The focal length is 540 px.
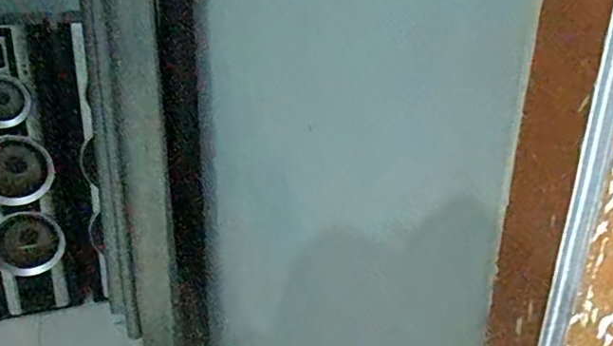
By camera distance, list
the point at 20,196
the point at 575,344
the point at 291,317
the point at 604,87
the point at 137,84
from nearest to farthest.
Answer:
the point at 604,87, the point at 575,344, the point at 137,84, the point at 291,317, the point at 20,196

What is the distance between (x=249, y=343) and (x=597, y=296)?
3.894ft

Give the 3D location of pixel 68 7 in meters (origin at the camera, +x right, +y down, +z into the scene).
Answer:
(-0.635, -0.441, 1.378)

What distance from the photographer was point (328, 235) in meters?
1.380

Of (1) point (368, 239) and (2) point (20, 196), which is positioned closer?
(1) point (368, 239)

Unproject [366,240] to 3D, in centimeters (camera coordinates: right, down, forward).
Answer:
(14.8, 16.8, 138.8)

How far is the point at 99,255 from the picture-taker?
5.454 feet

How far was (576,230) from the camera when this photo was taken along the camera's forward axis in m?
0.284

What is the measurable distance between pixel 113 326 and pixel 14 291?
32.5cm

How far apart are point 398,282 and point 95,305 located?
3.204 ft

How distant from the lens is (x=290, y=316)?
1.398 metres

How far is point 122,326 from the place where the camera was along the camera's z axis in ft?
5.501

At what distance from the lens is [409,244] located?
1383 millimetres

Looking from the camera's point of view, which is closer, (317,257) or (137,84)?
(137,84)

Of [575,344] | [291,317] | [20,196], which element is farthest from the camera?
[20,196]

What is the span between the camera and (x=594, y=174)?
0.887ft

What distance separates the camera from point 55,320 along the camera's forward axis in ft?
5.543

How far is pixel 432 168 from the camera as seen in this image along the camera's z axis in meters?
1.326

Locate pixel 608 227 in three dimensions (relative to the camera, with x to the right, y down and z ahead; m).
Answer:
(0.149, 0.026, 0.284)

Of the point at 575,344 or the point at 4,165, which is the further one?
the point at 4,165

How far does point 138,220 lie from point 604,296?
4.596ft

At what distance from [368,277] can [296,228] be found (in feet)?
0.709

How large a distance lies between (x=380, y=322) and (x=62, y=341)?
3.142 ft
